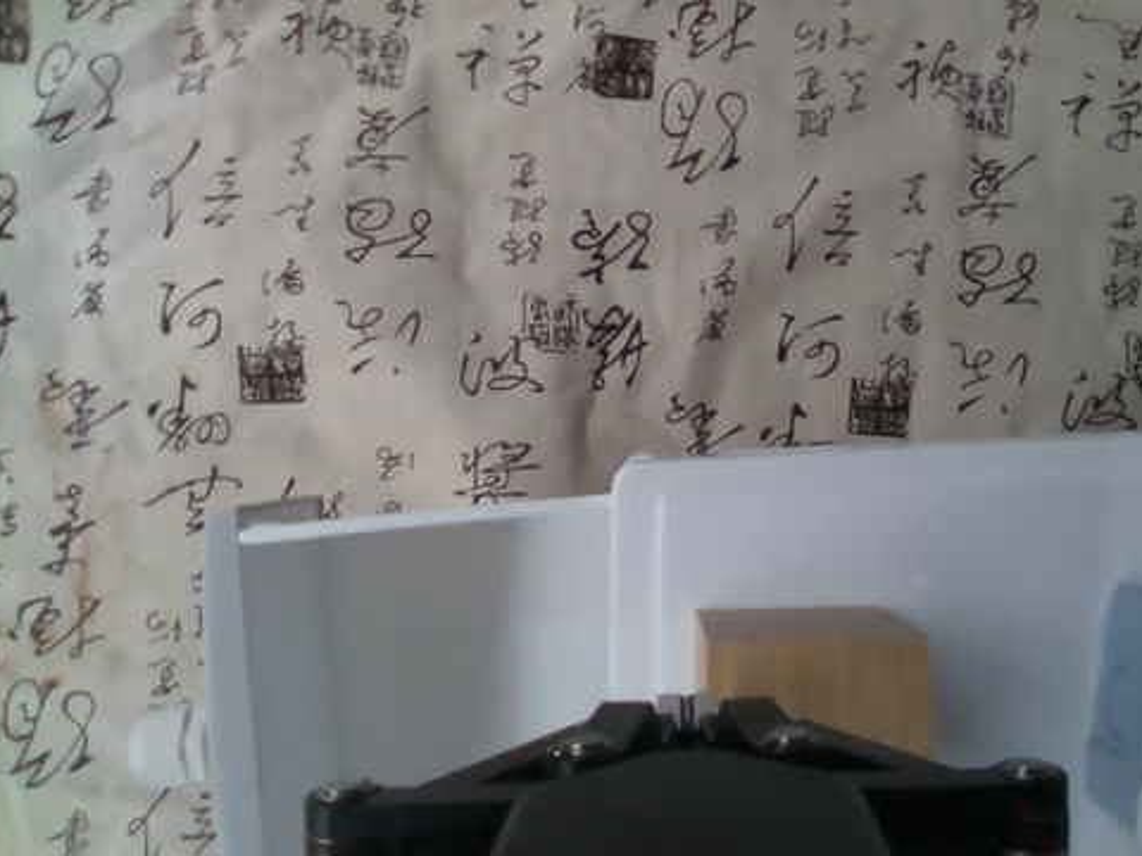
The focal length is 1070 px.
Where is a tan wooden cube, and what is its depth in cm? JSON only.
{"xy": [833, 657], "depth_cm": 28.1}
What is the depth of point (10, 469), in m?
0.514
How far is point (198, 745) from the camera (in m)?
0.358
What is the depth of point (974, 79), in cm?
55.0
